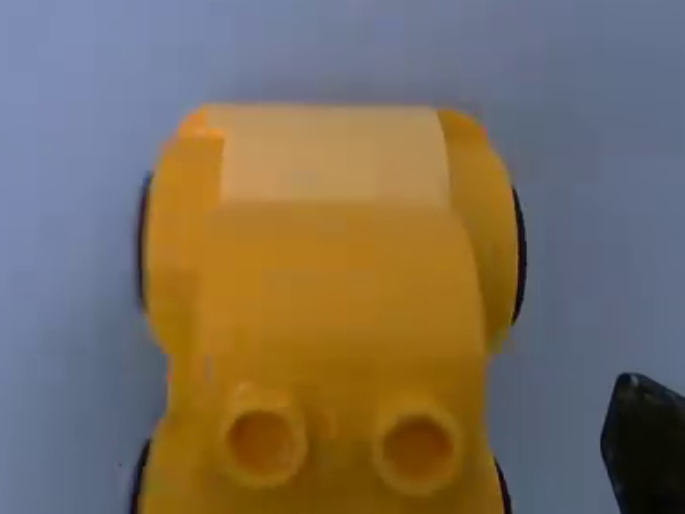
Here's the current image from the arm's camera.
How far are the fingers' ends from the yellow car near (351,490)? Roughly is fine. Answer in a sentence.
Right now, the yellow car near (351,490) is 2 cm from the gripper tips.
